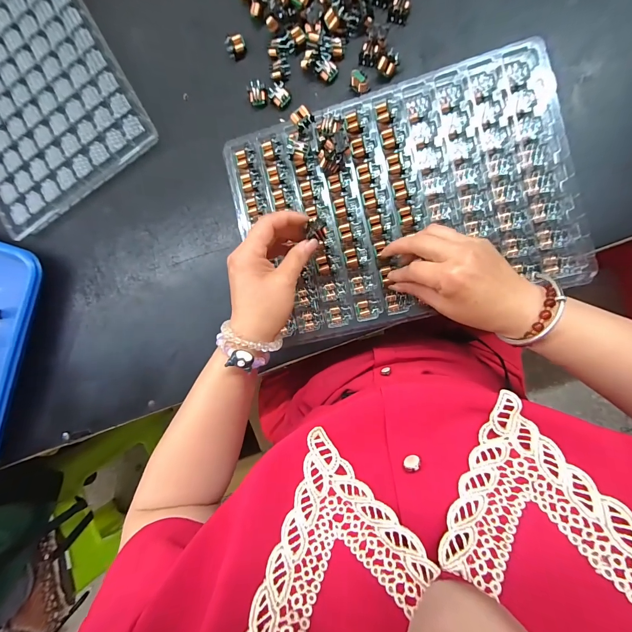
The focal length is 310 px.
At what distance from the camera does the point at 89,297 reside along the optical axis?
16.76 inches

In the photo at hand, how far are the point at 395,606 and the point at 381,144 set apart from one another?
366 millimetres

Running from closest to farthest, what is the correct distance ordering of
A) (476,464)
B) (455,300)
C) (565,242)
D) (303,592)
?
(303,592)
(476,464)
(455,300)
(565,242)

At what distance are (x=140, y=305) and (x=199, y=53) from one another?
322 millimetres

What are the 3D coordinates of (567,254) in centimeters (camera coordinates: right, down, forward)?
(24.8, -6.0, 30.6)

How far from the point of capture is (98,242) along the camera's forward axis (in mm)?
418

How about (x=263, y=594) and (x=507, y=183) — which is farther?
(x=507, y=183)

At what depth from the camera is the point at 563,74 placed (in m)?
0.32

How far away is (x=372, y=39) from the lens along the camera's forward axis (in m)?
0.34

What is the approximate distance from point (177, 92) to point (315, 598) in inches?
20.10

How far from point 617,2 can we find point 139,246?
0.59m

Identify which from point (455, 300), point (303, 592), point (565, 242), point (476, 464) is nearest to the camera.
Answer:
point (303, 592)

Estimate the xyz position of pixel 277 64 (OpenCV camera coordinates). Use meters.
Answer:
(-0.045, -0.291, 0.359)

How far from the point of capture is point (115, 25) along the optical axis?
0.39 m

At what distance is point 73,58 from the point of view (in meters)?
0.39

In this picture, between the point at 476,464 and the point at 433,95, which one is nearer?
the point at 476,464

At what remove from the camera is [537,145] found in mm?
310

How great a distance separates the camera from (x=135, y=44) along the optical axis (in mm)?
384

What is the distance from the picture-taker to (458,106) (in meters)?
0.32

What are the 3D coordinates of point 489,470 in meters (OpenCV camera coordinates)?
(0.103, 0.091, 0.184)

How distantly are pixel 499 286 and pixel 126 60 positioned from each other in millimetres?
500

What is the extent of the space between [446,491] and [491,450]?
37mm

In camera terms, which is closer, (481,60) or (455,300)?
(455,300)
